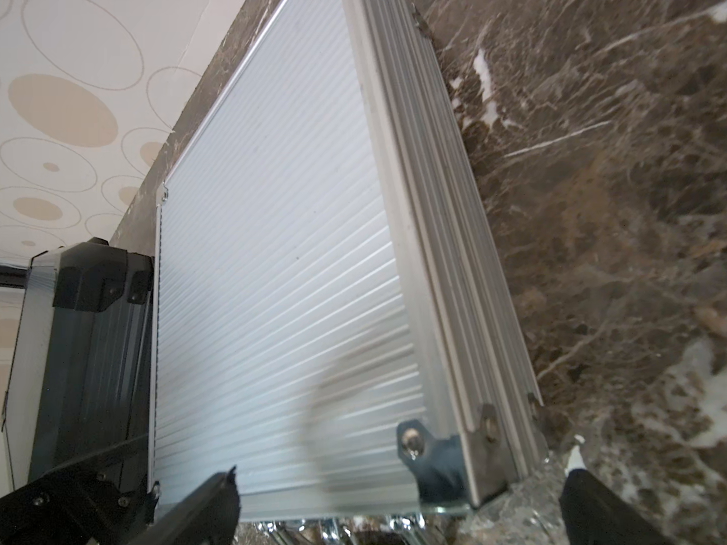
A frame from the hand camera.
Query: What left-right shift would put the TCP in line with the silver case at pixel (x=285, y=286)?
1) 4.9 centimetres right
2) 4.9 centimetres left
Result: 2
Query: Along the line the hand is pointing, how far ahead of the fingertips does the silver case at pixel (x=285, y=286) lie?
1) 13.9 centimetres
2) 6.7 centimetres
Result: 2
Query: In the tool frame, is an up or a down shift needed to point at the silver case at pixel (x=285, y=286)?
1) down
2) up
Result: 2
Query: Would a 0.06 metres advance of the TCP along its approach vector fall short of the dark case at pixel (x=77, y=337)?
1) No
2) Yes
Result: 2
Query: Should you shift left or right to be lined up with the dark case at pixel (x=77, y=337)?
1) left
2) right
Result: 1
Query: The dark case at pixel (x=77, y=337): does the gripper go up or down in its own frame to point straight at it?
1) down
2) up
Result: 1
